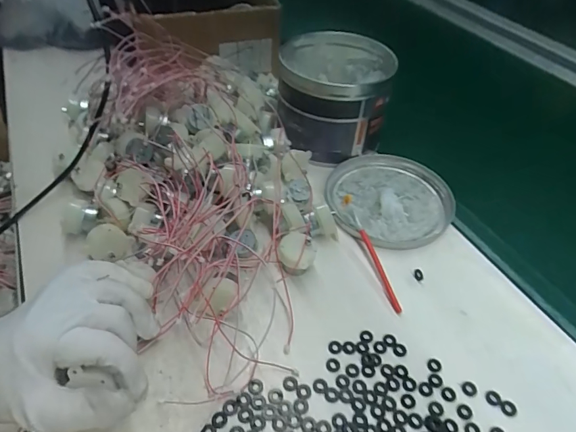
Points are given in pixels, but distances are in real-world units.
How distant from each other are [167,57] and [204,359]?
1.003 feet

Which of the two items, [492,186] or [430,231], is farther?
[492,186]

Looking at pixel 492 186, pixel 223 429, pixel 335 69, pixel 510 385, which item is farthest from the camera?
pixel 492 186

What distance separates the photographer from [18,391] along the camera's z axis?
0.788 feet

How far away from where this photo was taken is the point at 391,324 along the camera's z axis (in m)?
0.33

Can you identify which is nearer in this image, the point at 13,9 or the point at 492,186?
the point at 13,9

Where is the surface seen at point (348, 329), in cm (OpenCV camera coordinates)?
(4.8, 9.0, 32.3)

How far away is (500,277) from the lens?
37.1 cm

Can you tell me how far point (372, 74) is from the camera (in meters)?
0.49

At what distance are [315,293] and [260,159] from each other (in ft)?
0.48

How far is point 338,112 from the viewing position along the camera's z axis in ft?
1.37

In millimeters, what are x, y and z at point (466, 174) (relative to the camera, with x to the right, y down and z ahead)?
(501, -117, 1141)

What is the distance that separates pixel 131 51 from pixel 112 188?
0.14 metres

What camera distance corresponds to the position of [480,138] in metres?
1.09

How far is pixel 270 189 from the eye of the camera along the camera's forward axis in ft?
1.27

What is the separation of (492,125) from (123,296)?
3.638ft

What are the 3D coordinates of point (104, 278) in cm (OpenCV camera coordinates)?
(-13.1, 4.5, 29.1)

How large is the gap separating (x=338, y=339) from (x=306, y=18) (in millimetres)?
467

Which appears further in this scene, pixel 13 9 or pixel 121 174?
pixel 13 9

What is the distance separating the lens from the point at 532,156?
3.572ft

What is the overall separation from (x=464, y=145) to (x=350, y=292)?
892mm

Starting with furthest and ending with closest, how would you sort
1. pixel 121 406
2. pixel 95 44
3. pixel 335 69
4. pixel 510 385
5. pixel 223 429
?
pixel 95 44
pixel 335 69
pixel 510 385
pixel 223 429
pixel 121 406

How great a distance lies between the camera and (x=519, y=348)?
0.32m
